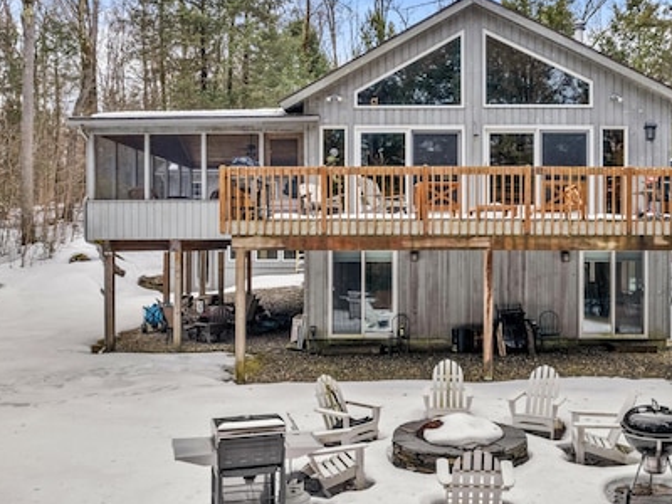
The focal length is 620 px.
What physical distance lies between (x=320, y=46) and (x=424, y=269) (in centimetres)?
2005

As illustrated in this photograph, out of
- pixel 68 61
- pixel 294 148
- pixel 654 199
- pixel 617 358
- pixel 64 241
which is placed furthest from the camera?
pixel 68 61

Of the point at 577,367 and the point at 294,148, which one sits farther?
the point at 294,148

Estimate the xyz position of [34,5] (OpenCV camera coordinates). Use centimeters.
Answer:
(-989, -814, 2131)

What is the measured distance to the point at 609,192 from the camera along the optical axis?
1142 cm

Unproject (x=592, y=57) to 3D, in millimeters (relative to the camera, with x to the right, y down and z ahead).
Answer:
(4997, -3786, 11581)

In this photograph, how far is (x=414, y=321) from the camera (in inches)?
479

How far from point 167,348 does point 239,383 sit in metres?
3.59

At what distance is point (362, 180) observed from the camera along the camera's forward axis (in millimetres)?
11485

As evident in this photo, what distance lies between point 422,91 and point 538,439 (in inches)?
286

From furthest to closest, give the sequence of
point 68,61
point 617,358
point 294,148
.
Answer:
point 68,61, point 294,148, point 617,358

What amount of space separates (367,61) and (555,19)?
46.9 ft

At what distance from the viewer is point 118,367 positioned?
11532 millimetres

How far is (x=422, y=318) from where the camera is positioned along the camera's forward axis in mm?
12155

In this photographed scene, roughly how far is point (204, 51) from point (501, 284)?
17.1 metres

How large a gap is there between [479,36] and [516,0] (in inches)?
597

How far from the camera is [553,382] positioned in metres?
7.67

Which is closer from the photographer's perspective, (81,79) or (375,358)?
(375,358)

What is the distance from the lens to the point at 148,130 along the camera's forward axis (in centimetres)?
1274

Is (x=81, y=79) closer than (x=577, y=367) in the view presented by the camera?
No

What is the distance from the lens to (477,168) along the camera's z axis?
9.26 meters

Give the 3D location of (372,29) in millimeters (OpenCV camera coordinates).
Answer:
(1580, -9539, 26279)

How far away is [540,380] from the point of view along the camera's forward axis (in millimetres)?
7797
